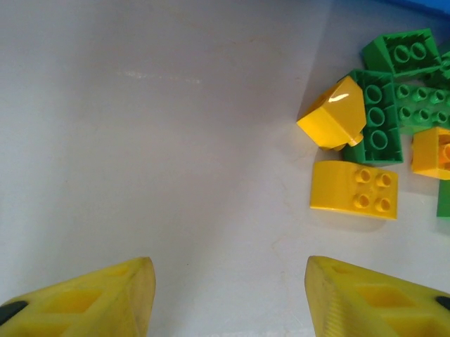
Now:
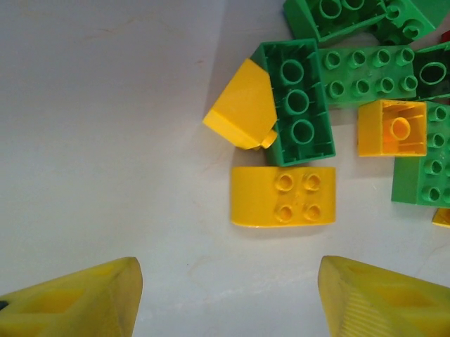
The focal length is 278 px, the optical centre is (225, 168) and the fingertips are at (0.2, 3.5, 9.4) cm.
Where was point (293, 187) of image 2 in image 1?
[370, 180]
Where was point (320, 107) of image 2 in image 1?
[391, 124]
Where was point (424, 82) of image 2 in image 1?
out of view
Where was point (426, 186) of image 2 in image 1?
out of view
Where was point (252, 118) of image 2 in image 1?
[349, 118]
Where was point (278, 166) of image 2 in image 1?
[358, 163]
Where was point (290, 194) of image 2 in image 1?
[367, 186]
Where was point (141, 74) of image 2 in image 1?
[254, 80]
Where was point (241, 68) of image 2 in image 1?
[344, 80]
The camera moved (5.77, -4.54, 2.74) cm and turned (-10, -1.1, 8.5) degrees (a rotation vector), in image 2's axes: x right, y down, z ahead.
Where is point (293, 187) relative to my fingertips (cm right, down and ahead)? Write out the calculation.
In image 1: (370, 180)
Lens distortion: small
Corrected for the turn = (370, 180) rotated by (10, 1.1, -8.5) degrees = (376, 109)
Parallax in x = 376 − 293 = 83 px
Pixels from centre = 376 − 225 = 151 px
Depth = (focal length × move right − pixels from centre × move ahead) / parallax = (278 × 5.77 − 151 × 2.74) / 83 = (1604.06 − 413.74) / 83 = 1190.32 / 83 = 14.3 cm
Right of the camera = (x − centre x) × depth / focal length = (293 − 225) × 14.3 / 278 = 3.5 cm
Down from the camera = (y − centre y) × depth / focal length = (187 − 168) × 14.3 / 278 = 1.0 cm
Offset = (right, down, depth) − fingertips = (3.5, 1.0, 14.3) − (0.2, 3.5, 9.4) = (3.3, -2.5, 4.9) cm
Between the fingers? no
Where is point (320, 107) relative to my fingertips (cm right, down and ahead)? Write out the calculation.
In image 1: (391, 124)
Lens distortion: small
Corrected for the turn = (391, 124) rotated by (10, 1.1, -8.5) degrees = (395, 45)
Parallax in x = 395 − 320 = 75 px
Pixels from centre = 395 − 225 = 170 px
Depth = (focal length × move right − pixels from centre × move ahead) / parallax = (278 × 5.77 − 170 × 2.74) / 75 = (1604.06 − 465.8) / 75 = 1138.26 / 75 = 15.2 cm
Right of the camera = (x − centre x) × depth / focal length = (320 − 225) × 15.2 / 278 = 5.2 cm
Down from the camera = (y − centre y) × depth / focal length = (107 − 168) × 15.2 / 278 = -3.3 cm
Offset = (right, down, depth) − fingertips = (5.2, -3.3, 15.2) − (0.2, 3.5, 9.4) = (5.0, -6.8, 5.8) cm
Between the fingers? no
